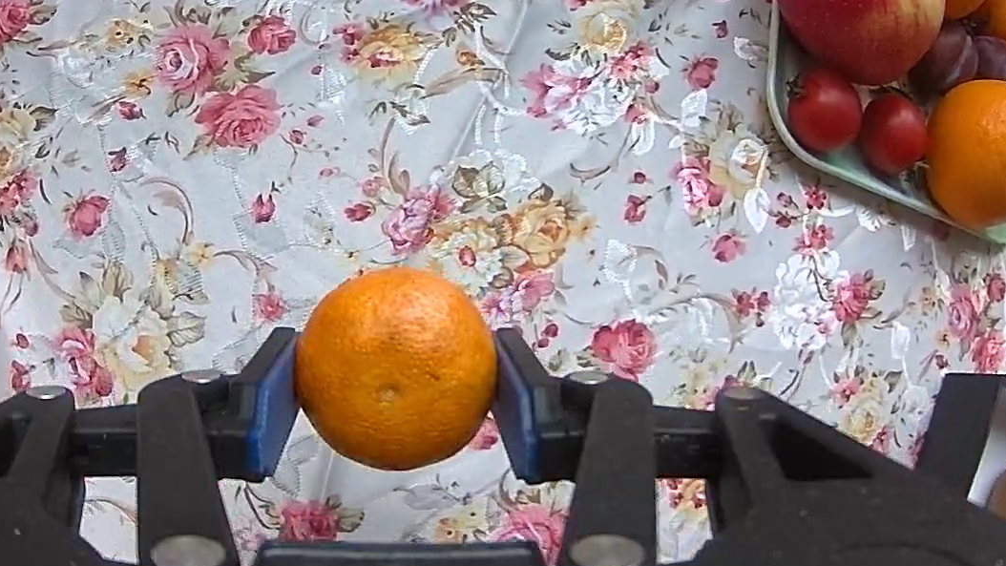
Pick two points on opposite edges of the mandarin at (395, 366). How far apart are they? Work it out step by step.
True size ≈ 4.0 cm
Endpoints: (395, 267), (395, 469)
Apparent size = 469 − 267 = 202 px
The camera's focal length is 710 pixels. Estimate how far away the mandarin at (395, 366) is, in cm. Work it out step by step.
Distance from the camera = focal length × true size / apparent size = 710 × 4.0 / 202 = 14.1 cm
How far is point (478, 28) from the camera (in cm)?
26.8
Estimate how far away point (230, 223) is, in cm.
24.5
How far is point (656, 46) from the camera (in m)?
0.28
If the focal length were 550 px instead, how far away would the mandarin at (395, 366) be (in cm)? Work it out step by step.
Distance from the camera = focal length × true size / apparent size = 550 × 4.0 / 202 = 10.9 cm
